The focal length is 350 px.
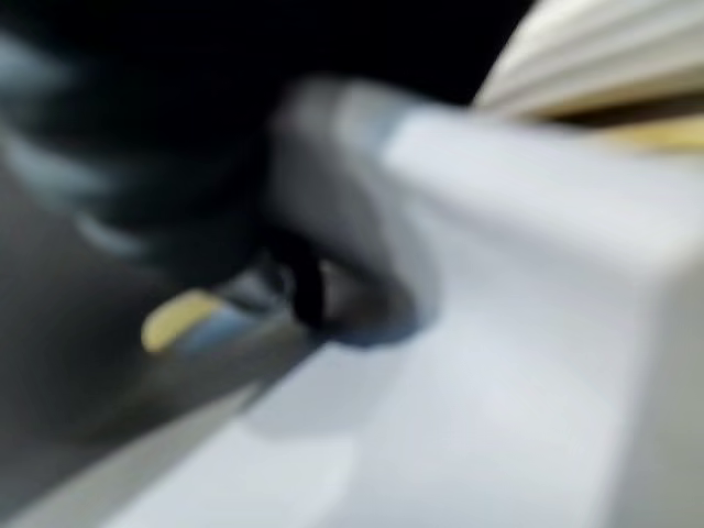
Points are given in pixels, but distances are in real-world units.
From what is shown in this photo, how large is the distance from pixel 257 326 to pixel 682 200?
120 millimetres

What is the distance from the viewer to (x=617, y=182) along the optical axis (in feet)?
0.24

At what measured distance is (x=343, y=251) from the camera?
0.09m

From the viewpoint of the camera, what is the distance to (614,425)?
0.09m

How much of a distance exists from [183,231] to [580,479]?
0.11 meters

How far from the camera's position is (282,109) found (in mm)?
75

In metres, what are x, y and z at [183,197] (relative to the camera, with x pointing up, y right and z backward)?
(0.017, -0.030, -0.069)

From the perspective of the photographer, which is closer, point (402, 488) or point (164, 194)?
point (164, 194)

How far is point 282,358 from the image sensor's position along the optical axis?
11.2cm

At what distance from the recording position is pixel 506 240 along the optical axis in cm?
8.4

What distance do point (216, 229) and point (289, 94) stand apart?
0.110 ft

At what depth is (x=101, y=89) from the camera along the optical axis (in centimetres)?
5.3

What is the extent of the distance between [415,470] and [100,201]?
3.98 inches

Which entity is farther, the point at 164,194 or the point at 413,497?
the point at 413,497

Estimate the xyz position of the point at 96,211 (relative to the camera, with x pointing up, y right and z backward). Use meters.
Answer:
(0.013, -0.046, -0.067)

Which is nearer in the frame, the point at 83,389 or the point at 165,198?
the point at 165,198

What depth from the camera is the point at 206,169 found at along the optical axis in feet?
0.22
